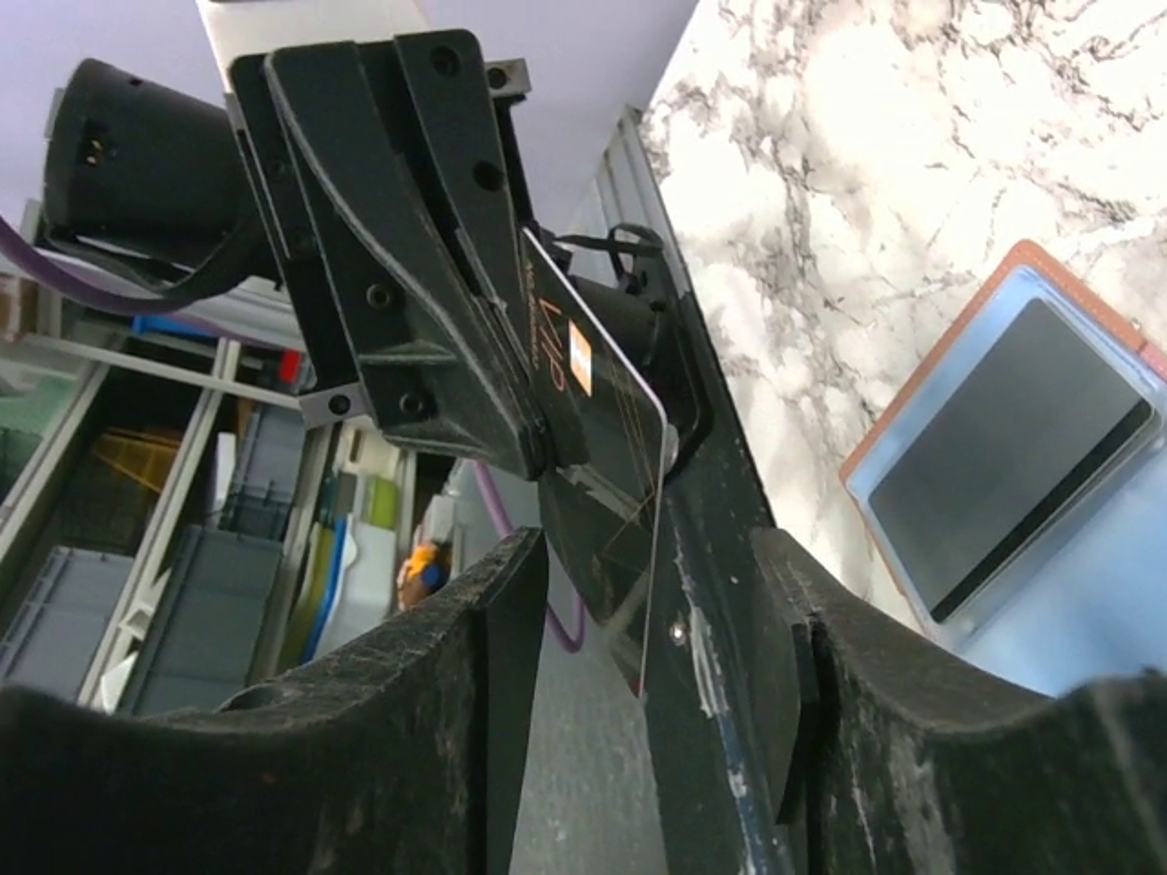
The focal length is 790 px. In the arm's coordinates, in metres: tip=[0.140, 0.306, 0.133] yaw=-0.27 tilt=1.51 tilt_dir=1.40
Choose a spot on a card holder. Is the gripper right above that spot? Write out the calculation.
Card holder: pixel (1111, 542)
Spot straight below the gripper: (648, 540)
Error right in the image ≈ 0.023 m
Error up in the image ≈ 0.017 m
Image right, in the arm's axes = (cos(yaw), sin(yaw)) = (cos(-0.27), sin(-0.27)) = (0.964, -0.267)
Image up, in the arm's axes = (-sin(yaw), cos(yaw)) = (0.267, 0.964)
Move = error right * image right + error up * image up = 0.023 * (0.964, -0.267) + 0.017 * (0.267, 0.964) = (0.027, 0.010) m
Goal = tip + move = (0.140, 0.306) + (0.027, 0.010) = (0.167, 0.316) m
Distance to move = sqrt(0.027^2 + 0.010^2) = 0.029 m
Lined up (within 0.02 m)? 0.029 >= 0.02, so no
